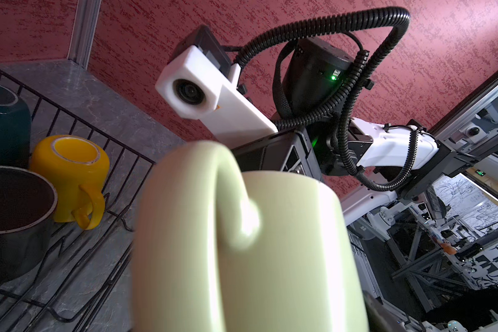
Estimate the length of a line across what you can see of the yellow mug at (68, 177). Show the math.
True span ≈ 11.9 cm
Opposite edges: (63, 222), (73, 136)
Apparent span = √((73 - 63)² + (222 - 136)²) = 87 px
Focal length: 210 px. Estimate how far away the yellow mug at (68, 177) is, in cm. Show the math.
Depth = focal length · true span / apparent span = 210 · 11.9 / 87 = 28.7 cm
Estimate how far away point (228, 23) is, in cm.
58.0
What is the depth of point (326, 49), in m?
0.182
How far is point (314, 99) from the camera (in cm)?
19.9
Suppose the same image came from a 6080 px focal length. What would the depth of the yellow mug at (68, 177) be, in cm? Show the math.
Depth = focal length · true span / apparent span = 6080 · 11.9 / 87 = 831.6 cm
